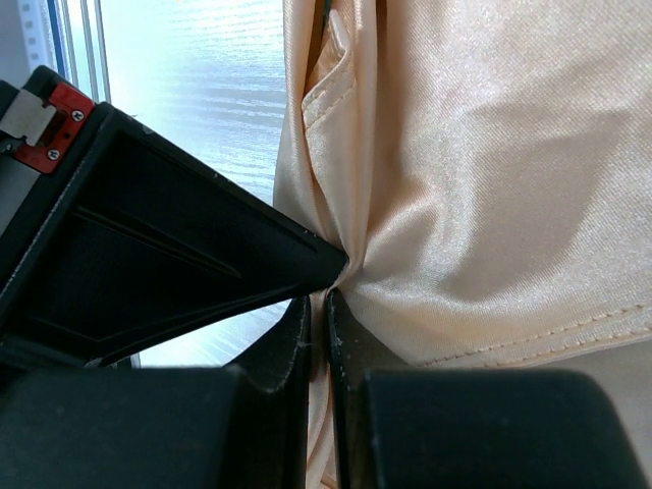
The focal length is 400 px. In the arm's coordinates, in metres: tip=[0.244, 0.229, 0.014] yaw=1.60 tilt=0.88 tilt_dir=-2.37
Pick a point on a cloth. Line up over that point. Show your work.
Cloth: at (467, 140)
Spot straight below the gripper: (330, 295)
Error right in the image ~ 0.050 m
Error up in the image ~ 0.058 m
Image right, in the arm's axes = (cos(yaw), sin(yaw)) = (cos(1.60), sin(1.60)) = (-0.029, 1.000)
Image up, in the arm's axes = (-sin(yaw), cos(yaw)) = (-1.000, -0.029)
Move = error right * image right + error up * image up = 0.050 * (-0.029, 1.000) + 0.058 * (-1.000, -0.029) = (-0.059, 0.048) m
New position = tip + move = (0.244, 0.229) + (-0.059, 0.048) = (0.185, 0.277) m
Distance to move = sqrt((-0.059)**2 + 0.048**2) = 0.076 m
Lined up to begin with (within 0.02 m)? 0.076 >= 0.02, so no
